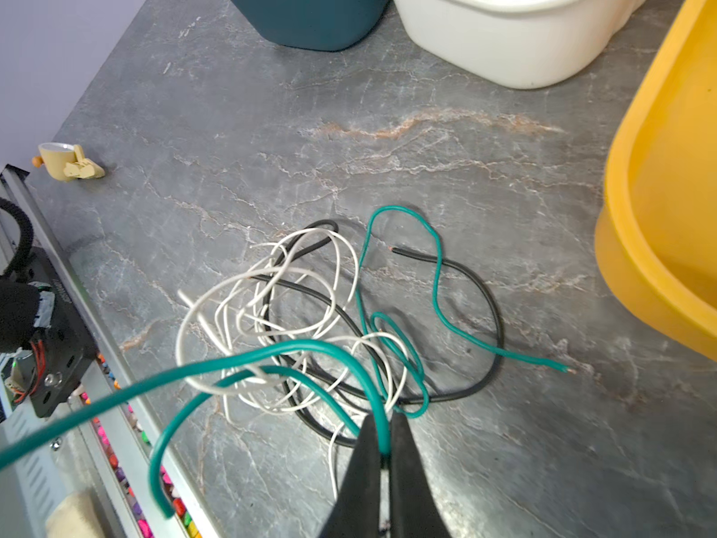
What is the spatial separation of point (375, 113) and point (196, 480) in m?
0.271

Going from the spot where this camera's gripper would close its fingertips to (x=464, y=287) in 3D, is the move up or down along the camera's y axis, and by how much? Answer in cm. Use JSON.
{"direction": "up", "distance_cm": 3.8}

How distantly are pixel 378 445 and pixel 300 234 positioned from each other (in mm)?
166

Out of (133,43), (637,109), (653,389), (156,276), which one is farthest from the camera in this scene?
(133,43)

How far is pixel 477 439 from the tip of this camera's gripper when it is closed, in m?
0.081

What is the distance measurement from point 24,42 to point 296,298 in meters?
0.567

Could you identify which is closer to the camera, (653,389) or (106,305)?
(653,389)

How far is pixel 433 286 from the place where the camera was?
0.164m

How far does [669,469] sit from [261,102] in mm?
352

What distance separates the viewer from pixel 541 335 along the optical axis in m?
0.146

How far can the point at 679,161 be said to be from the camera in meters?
0.132

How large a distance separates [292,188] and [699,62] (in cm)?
25.2

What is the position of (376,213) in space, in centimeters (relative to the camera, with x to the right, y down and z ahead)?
(1.3, -3.5, 20.1)

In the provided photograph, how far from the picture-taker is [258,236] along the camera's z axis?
24.4 centimetres

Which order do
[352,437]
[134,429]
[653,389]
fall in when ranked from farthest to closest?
1. [134,429]
2. [352,437]
3. [653,389]

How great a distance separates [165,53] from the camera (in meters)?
0.388

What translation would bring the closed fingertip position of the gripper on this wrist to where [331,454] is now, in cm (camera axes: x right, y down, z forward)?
(-2.2, 5.2, 8.3)

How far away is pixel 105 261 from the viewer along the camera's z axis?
326mm

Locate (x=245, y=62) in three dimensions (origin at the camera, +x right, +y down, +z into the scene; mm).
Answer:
(-114, -197, 312)

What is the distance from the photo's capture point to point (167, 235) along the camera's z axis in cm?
29.3

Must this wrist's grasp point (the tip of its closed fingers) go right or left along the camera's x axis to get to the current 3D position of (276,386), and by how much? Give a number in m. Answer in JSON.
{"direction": "left", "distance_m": 0.059}

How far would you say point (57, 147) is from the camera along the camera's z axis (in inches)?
14.94

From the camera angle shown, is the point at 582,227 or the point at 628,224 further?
the point at 582,227

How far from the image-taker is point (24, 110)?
1.570ft

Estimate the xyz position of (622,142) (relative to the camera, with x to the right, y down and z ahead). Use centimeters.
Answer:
(8.7, -3.9, 9.1)

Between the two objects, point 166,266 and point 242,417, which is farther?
point 166,266

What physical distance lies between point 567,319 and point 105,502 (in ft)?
1.105
